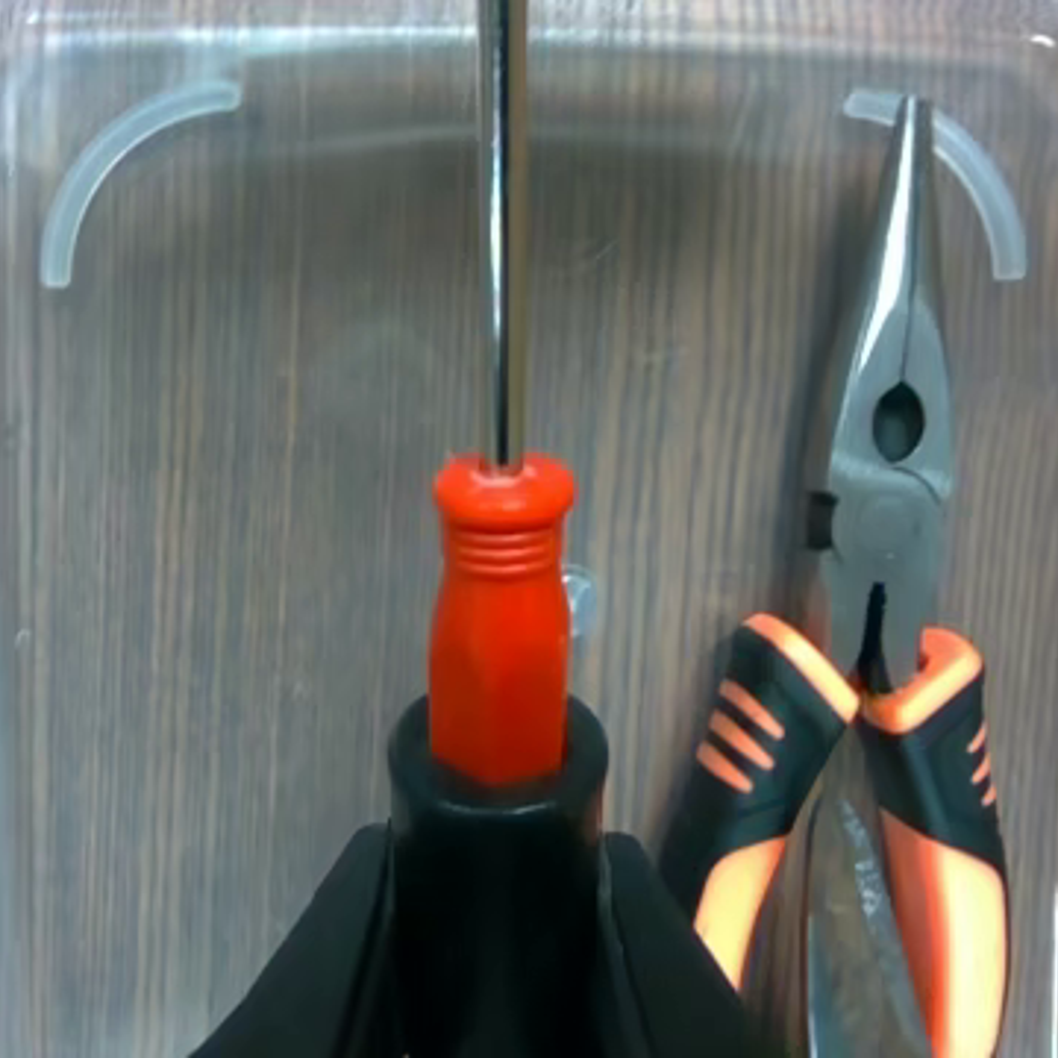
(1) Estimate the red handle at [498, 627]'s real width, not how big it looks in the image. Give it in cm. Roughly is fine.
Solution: 1 centimeter
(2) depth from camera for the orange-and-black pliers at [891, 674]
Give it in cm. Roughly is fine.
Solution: 13 centimeters
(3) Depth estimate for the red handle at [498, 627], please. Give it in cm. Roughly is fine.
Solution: 7 centimeters
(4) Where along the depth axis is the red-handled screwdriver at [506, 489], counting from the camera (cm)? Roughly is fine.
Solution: 7 centimeters
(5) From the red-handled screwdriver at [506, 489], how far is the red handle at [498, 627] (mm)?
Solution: 10 millimeters
